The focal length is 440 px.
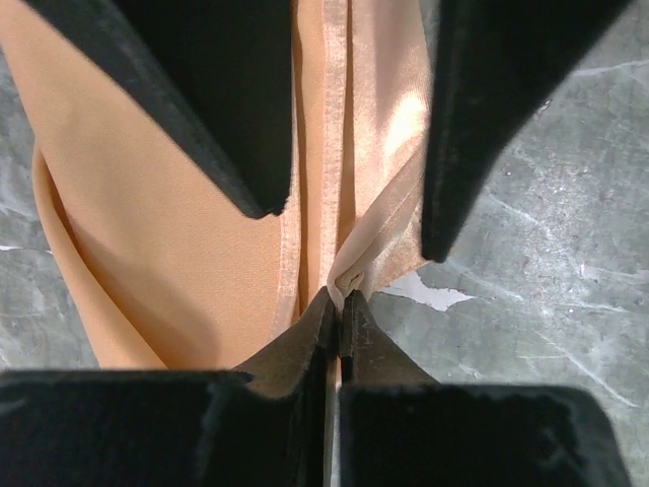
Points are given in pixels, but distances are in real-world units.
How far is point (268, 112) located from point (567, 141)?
0.11 m

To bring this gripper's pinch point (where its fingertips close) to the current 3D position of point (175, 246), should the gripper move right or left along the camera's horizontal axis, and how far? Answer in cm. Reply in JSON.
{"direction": "left", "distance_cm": 6.5}

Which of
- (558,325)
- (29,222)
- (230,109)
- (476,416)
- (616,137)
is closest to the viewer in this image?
(476,416)

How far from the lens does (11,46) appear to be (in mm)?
164

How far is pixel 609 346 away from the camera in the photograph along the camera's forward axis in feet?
0.52

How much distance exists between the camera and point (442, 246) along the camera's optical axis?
77 millimetres

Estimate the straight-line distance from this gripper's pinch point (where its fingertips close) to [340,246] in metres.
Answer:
0.02

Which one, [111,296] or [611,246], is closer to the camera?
[611,246]

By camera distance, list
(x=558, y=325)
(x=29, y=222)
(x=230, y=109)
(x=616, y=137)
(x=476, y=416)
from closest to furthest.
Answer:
(x=476, y=416)
(x=230, y=109)
(x=616, y=137)
(x=558, y=325)
(x=29, y=222)

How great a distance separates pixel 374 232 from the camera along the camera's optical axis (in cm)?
15.4

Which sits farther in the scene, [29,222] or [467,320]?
[29,222]

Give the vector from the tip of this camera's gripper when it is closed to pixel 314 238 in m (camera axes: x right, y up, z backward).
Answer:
(-0.010, 0.020, -0.018)

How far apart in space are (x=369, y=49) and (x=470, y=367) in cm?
12.6

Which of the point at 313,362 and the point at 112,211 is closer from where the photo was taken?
the point at 313,362

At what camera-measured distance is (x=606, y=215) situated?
14.6cm

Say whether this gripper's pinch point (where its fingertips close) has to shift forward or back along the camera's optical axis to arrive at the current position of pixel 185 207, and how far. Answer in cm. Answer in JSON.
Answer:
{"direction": "forward", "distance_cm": 2.5}

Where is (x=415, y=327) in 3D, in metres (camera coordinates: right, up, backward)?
(0.036, -0.033, -0.171)

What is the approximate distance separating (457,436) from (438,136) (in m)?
0.04

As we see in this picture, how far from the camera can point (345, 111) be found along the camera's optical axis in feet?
0.49

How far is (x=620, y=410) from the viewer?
0.17 metres

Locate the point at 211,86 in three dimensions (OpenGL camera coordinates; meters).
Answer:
(-0.016, 0.023, -0.065)

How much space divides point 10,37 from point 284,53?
134mm

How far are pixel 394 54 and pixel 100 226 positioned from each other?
0.13 meters

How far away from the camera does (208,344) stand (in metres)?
0.19

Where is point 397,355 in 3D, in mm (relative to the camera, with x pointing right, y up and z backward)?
(15, -23, -88)

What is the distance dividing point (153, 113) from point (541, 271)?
0.465ft

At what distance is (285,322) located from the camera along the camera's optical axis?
18.0 cm
